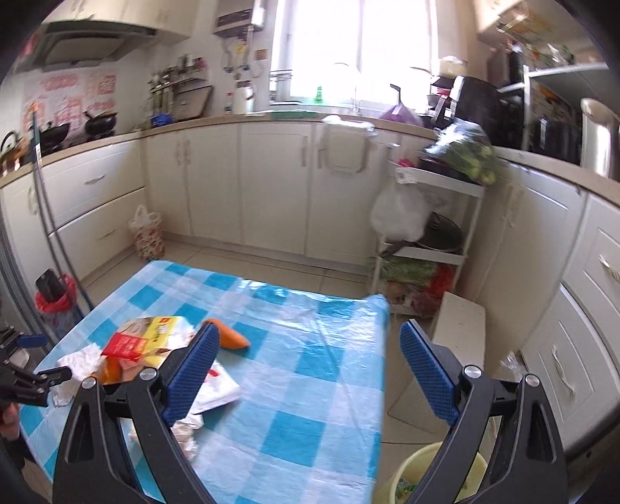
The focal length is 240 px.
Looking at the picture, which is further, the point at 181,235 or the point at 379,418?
the point at 181,235

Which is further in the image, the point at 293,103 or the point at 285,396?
the point at 293,103

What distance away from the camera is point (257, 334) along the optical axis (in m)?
0.329

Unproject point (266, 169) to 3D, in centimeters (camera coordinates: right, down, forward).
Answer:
(-20.7, -43.1, 106.4)

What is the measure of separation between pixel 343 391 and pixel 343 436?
6.0 centimetres

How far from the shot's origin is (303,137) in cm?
95.3

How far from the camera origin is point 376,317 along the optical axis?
1.195 ft

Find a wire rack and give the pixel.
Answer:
(434, 255)

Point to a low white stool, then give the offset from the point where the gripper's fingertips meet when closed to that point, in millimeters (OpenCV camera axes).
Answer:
(461, 330), offset (434, 164, 434)

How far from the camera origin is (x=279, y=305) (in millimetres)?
382

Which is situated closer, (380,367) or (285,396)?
(285,396)

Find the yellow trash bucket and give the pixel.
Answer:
[411,477]

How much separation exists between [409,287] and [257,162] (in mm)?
887

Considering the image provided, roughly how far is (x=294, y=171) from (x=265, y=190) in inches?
6.99

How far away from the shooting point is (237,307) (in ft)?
1.222

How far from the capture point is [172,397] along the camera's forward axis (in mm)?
61

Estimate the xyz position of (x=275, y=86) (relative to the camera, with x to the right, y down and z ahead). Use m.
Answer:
(-0.243, -1.231, 1.353)

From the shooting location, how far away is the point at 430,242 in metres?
0.813

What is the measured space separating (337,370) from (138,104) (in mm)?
2281

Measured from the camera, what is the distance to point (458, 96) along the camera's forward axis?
0.704m
